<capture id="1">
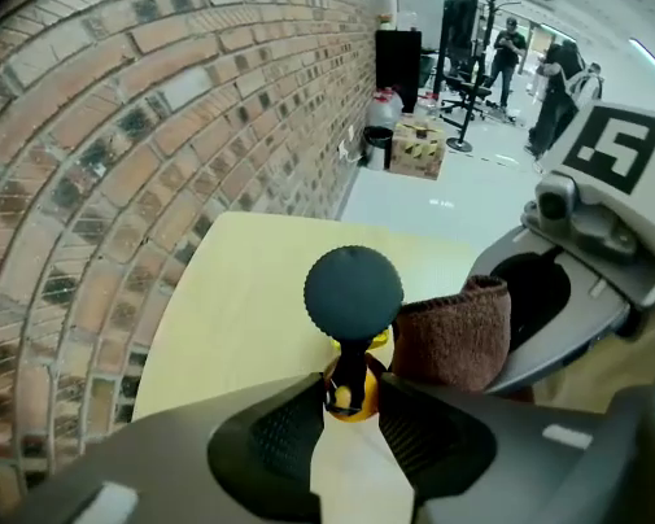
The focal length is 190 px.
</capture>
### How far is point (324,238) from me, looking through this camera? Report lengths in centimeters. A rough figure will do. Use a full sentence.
The distance from the camera to point (324,238) is 34 cm.

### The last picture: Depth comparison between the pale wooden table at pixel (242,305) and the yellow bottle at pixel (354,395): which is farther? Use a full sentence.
When the pale wooden table at pixel (242,305) and the yellow bottle at pixel (354,395) are compared by camera distance, the farther is the pale wooden table.

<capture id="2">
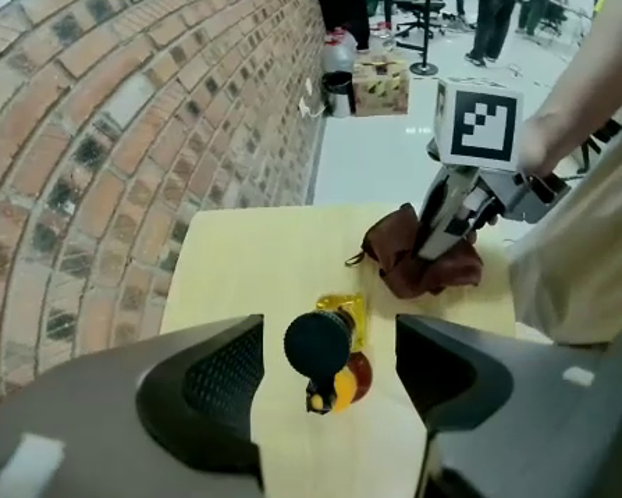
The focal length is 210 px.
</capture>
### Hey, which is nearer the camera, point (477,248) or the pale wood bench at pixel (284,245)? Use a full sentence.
Of the pale wood bench at pixel (284,245) and point (477,248), the one nearer the lens is point (477,248).

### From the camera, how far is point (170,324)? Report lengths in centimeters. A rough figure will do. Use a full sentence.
From the viewpoint of this photo, point (170,324) is 39 cm away.

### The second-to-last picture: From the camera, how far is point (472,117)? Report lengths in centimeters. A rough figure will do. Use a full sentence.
Point (472,117) has a depth from the camera of 207 cm.

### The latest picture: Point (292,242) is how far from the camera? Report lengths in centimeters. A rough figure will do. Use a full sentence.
The distance from the camera to point (292,242) is 36 cm.

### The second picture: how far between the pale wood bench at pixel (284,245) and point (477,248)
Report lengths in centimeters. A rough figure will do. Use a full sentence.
Going straight from the pale wood bench at pixel (284,245) to point (477,248) covers 31 cm.

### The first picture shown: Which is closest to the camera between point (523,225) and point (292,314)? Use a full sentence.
From the camera's viewpoint, the closer of point (523,225) and point (292,314) is point (523,225).

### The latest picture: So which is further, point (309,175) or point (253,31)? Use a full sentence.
Between point (309,175) and point (253,31), the object deeper in the scene is point (309,175).

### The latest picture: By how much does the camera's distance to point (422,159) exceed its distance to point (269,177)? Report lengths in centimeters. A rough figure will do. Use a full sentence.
The range offset of point (422,159) beyond point (269,177) is 34 cm.

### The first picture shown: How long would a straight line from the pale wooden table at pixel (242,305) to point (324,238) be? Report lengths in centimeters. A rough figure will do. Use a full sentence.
distance from the pale wooden table at pixel (242,305) to point (324,238) is roughly 18 cm

